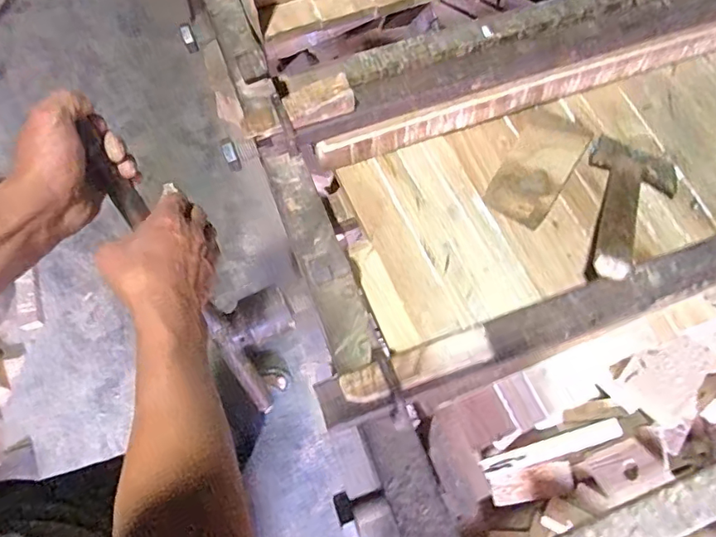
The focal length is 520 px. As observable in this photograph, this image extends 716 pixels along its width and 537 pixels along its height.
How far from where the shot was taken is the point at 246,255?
1.496 metres

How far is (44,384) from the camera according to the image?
53.02 inches

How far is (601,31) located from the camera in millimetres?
719

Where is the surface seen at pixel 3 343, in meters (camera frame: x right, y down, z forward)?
(-0.963, 0.204, 1.401)

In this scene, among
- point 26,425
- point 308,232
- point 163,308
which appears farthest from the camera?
point 26,425

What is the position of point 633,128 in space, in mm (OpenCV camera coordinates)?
(415, -210, 775)

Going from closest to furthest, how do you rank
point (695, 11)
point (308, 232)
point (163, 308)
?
point (163, 308) < point (308, 232) < point (695, 11)

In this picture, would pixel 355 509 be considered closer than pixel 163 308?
No

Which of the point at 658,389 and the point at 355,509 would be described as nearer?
the point at 355,509

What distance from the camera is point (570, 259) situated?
678 millimetres

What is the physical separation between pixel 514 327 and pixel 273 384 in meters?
0.911

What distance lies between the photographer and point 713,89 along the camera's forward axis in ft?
2.610

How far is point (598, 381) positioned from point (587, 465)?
18.3 centimetres

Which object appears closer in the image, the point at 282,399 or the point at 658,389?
the point at 658,389

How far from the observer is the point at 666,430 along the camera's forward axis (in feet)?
3.659

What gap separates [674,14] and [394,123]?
44.7cm

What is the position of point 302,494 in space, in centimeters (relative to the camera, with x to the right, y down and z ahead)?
(-13.4, 55.1, 125.6)

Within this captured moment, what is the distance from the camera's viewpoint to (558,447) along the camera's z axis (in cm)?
114.2

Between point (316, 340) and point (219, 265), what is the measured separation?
1.150ft

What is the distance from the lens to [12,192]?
39.9 cm

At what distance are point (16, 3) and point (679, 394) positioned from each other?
8.160 ft

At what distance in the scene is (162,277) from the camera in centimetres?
41.2

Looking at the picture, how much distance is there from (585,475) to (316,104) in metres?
0.981
